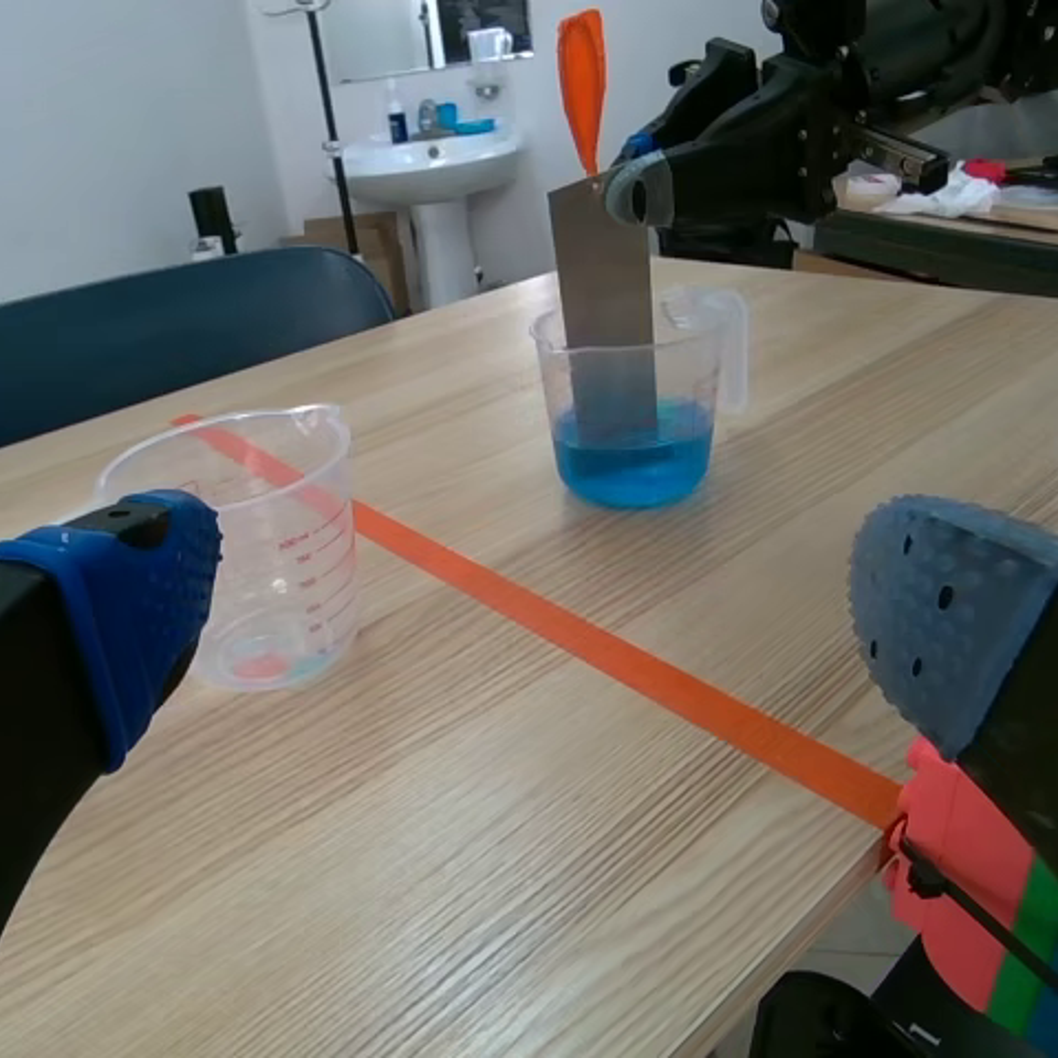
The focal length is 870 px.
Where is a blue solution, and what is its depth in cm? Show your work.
Location: (653, 468)
Edge pixels: (558, 464), (709, 449)
Apparent span = sqrt((709 - 558)^2 + (464 - 449)^2) = 152 px
Real span: about 7.3 cm
Distance = focal length * real span / apparent span = 870 * 7.3 / 152 = 41.8 cm
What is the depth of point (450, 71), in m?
2.38
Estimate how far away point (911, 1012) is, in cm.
38.3
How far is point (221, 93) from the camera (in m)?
2.28
